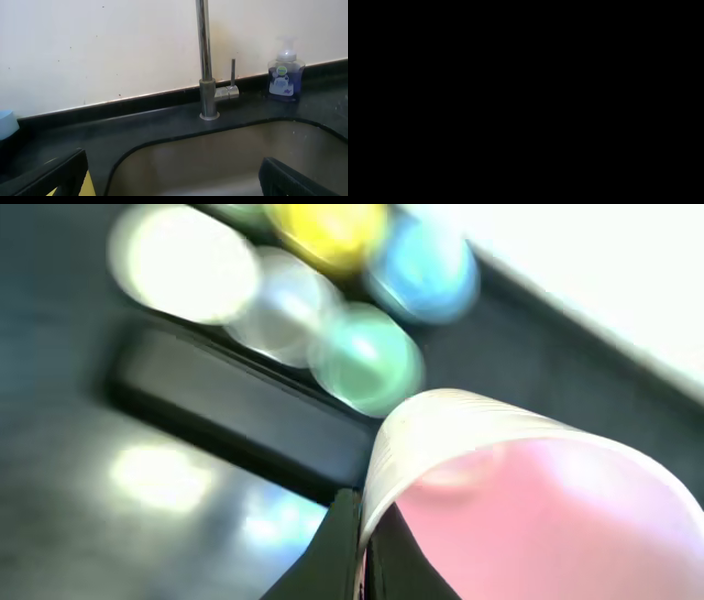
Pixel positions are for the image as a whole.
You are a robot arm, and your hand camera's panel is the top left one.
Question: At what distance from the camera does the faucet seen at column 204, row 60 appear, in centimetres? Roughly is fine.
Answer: ~40 centimetres

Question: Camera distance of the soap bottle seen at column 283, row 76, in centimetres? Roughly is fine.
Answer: ~46 centimetres

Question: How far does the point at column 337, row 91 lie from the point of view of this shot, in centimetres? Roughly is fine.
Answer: ~47 centimetres

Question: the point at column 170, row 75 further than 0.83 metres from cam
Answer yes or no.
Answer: No

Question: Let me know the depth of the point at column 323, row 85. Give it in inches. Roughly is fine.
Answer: ~20 inches

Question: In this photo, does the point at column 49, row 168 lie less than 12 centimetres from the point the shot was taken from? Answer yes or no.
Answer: Yes

